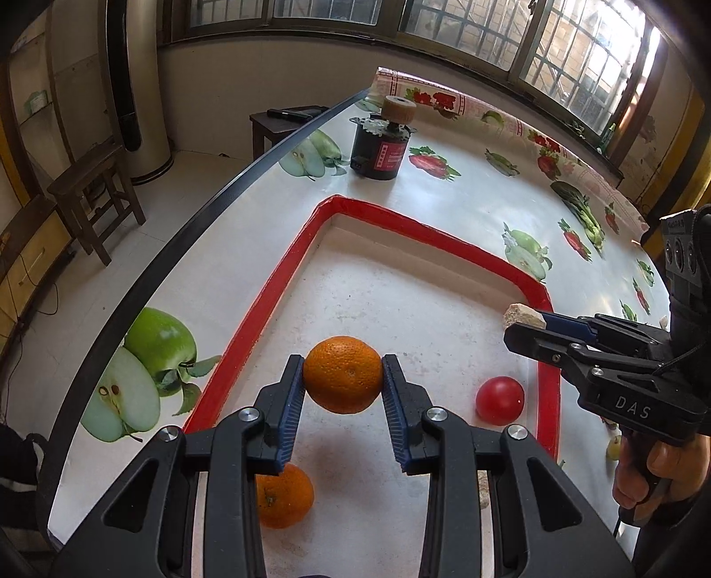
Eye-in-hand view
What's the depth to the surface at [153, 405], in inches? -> 4.7 inches.
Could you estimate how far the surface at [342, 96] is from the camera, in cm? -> 110.2 centimetres.
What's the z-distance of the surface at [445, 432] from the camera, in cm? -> 7.0 centimetres.
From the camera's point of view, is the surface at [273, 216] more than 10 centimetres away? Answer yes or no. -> Yes.
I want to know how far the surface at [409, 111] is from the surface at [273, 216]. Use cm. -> 16.9 centimetres.
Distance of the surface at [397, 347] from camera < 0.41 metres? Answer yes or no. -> Yes.
